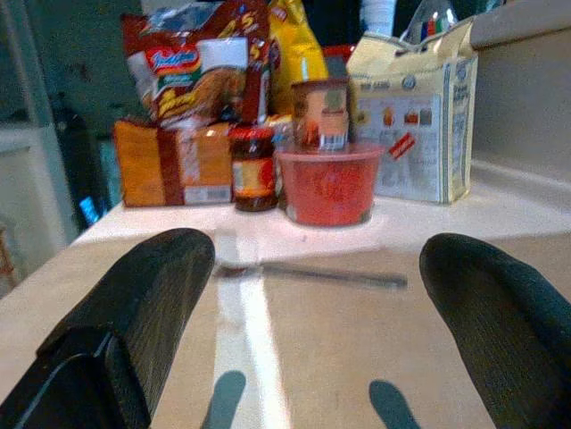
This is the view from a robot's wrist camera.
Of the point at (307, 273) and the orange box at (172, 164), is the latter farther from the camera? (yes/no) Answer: yes
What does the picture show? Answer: A gripper's two dark fingers reach over a tabletop with a thin, long utensil lying on it, and packaged food, a jar and a red tub stand behind.
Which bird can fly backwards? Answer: The hummingbird
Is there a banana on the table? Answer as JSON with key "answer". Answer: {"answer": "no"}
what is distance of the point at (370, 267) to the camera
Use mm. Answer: The point at (370, 267) sits 298 millimetres from the camera.
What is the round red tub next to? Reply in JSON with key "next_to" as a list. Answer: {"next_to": ["dark jar", "cream-coloured bag"]}
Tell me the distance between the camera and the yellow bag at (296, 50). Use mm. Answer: The distance from the camera to the yellow bag at (296, 50) is 475 millimetres.
